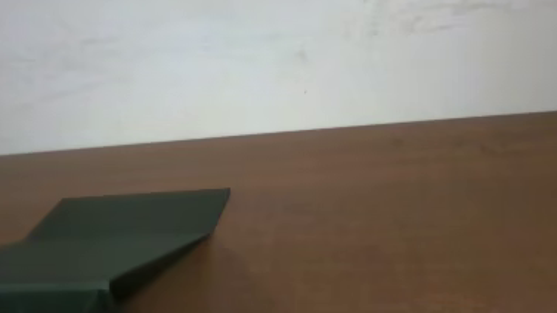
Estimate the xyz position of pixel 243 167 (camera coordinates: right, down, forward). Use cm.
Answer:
(-4.1, 1.3, 56.5)

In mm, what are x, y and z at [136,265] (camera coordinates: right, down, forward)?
(-99, 76, 333)

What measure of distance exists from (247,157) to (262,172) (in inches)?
1.82

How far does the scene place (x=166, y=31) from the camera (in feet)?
2.005

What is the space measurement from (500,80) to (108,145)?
20.86 inches

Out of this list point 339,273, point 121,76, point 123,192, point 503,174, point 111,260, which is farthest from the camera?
point 121,76

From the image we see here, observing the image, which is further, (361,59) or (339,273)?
(361,59)

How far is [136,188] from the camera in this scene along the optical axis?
558mm

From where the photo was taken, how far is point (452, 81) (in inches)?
23.12

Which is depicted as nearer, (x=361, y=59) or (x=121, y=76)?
(x=361, y=59)

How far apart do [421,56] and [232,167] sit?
0.863ft

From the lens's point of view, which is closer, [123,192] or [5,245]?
[5,245]

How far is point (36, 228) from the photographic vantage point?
0.510 m

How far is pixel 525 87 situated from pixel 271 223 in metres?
0.362

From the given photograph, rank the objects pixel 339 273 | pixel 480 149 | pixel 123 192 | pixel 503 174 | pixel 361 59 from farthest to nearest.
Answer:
pixel 361 59 → pixel 123 192 → pixel 480 149 → pixel 503 174 → pixel 339 273

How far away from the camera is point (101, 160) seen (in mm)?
652

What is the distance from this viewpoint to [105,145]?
0.697 m

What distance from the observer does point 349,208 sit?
453mm

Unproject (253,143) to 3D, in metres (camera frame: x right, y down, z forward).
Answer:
(-0.032, -0.016, 0.624)

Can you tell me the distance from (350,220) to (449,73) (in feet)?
0.851

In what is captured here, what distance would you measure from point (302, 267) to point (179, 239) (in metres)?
0.118

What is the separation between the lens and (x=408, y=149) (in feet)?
1.790

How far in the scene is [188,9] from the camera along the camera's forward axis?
595mm
